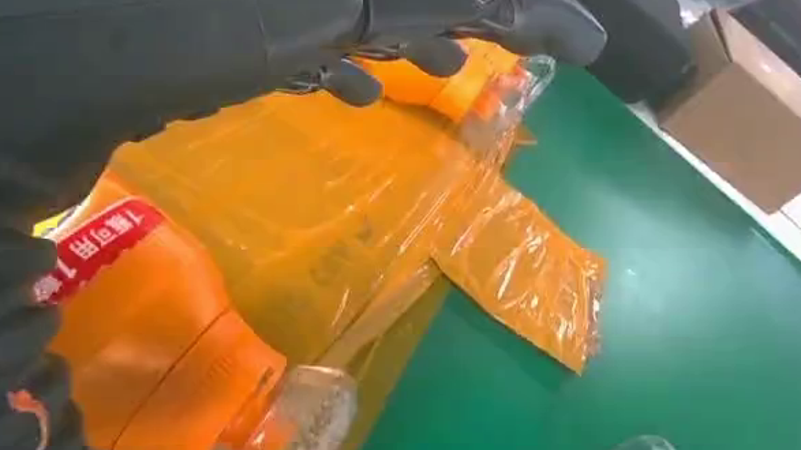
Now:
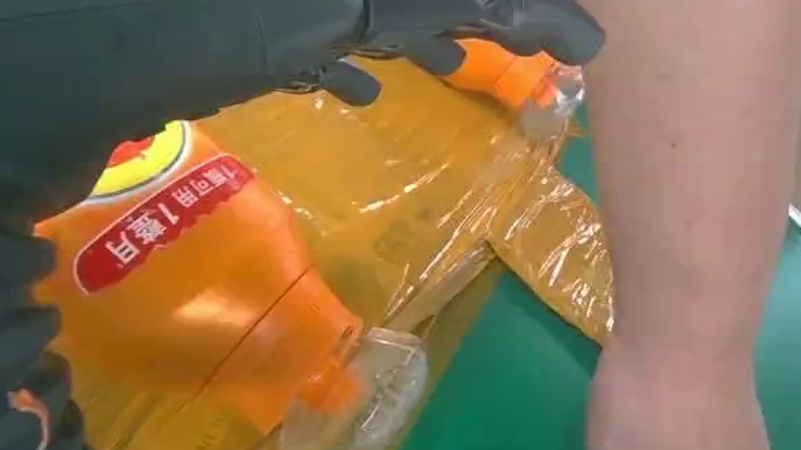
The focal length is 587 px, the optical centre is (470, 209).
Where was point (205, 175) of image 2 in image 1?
[107, 222]
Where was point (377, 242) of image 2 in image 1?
[314, 268]
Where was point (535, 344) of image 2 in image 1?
[484, 360]
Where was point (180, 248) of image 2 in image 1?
[79, 302]
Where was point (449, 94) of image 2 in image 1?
[391, 111]
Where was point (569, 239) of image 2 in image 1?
[517, 249]
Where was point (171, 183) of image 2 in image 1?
[69, 234]
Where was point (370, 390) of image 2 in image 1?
[291, 434]
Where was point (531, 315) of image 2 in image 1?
[479, 331]
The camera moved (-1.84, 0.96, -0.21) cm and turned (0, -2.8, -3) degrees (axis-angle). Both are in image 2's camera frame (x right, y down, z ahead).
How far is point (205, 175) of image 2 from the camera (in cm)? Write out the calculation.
In image 1: (107, 222)
Lens distortion: small
Without the rotation = (107, 222) rotated by (0, 2.8, 3) degrees = (145, 204)
Shift in x = 145 − 205 = -60 px
Pixels from centre = 145 − 470 = -325 px
Depth = (focal length × move right − pixels from centre × move ahead) ÷ shift = (587 × (-1.84) − (-325) × (-0.21)) ÷ (-60) = (-1080.08 − 68.25) ÷ (-60) = -1148.33 ÷ (-60) = 19.1 cm
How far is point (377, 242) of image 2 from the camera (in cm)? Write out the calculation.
In image 1: (314, 268)
Lens distortion: small
Without the rotation = (314, 268) rotated by (0, 2.8, 3) degrees = (342, 260)
Shift in x = 342 − 377 = -35 px
Pixels from centre = 342 − 470 = -128 px
Depth = (focal length × move right − pixels from centre × move ahead) ÷ shift = (587 × (-1.84) − (-128) × (-0.21)) ÷ (-35) = (-1080.08 − 26.88) ÷ (-35) = -1106.96 ÷ (-35) = 31.6 cm
